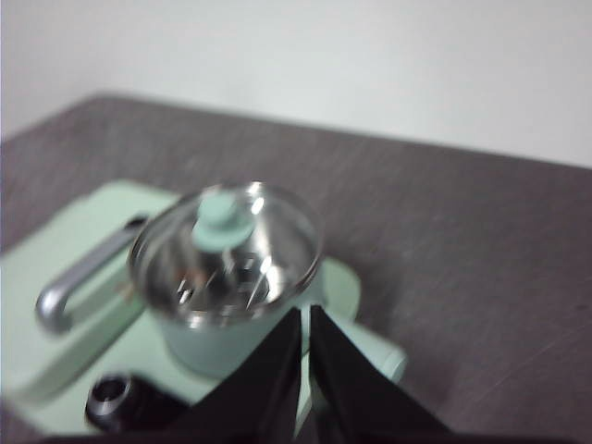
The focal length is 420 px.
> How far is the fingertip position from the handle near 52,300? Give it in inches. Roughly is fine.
about 12 in
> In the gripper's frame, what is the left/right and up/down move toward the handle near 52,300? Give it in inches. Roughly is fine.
8 in to the left, 4 in down
